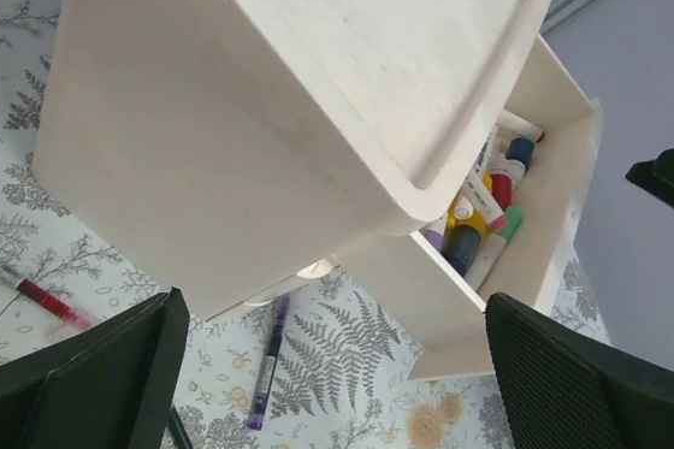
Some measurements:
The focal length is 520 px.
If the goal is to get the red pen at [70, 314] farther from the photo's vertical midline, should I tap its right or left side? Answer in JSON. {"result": "right"}
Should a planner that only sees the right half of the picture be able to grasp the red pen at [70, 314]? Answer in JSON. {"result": "no"}
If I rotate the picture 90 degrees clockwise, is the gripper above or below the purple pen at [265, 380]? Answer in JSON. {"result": "below"}
